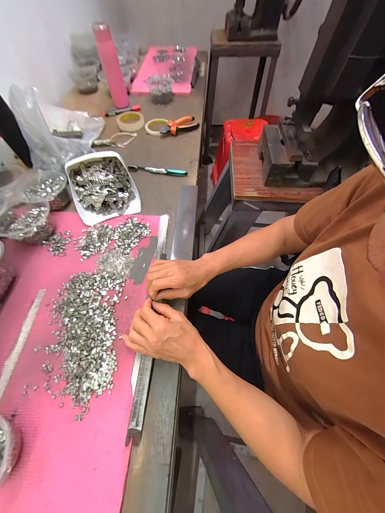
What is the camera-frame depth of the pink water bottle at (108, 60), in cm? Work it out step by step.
Edges: (99, 22), (122, 108)
Actual size across the line of sight ≈ 33.2 cm
Size in the image = √((122 − 99)² + (108 − 22)²) = 89 px
Focal length ≈ 190 px
Depth = focal length × actual size ÷ size in the image = 190 × 33.2 ÷ 89 = 70.9 cm
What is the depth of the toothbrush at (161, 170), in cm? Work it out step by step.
Edges: (127, 168), (187, 174)
Actual size across the line of sight ≈ 18.3 cm
Size in the image = √((187 − 127)² + (174 − 168)²) = 60 px
Depth = focal length × actual size ÷ size in the image = 190 × 18.3 ÷ 60 = 58.0 cm
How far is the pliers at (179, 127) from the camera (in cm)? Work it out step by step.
Edges: (159, 133), (199, 123)
Actual size across the line of sight ≈ 14.7 cm
Size in the image = √((199 − 159)² + (133 − 123)²) = 41 px
Depth = focal length × actual size ÷ size in the image = 190 × 14.7 ÷ 41 = 68.1 cm
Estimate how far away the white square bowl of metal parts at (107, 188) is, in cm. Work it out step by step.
Edges: (93, 152), (112, 218)
Actual size across the line of sight ≈ 17.7 cm
Size in the image = √((112 − 93)² + (218 − 152)²) = 69 px
Depth = focal length × actual size ÷ size in the image = 190 × 17.7 ÷ 69 = 48.7 cm
